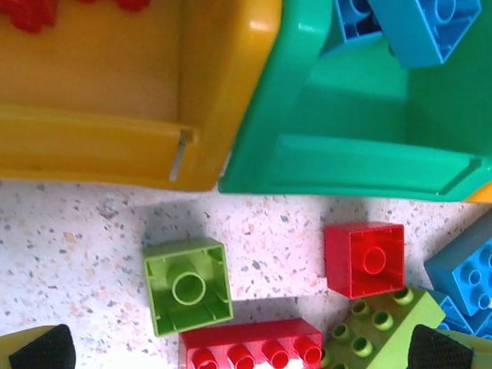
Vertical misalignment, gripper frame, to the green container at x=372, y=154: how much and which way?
3.3 cm up relative to the gripper axis.

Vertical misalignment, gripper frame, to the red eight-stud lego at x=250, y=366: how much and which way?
5.1 cm down relative to the gripper axis.

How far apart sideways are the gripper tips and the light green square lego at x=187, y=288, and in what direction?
It comes to 2.2 cm to the left.

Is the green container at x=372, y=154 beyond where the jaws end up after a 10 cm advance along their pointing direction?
no

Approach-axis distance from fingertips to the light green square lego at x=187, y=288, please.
It's 4.8 cm.

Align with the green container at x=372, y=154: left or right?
Hmm, right.

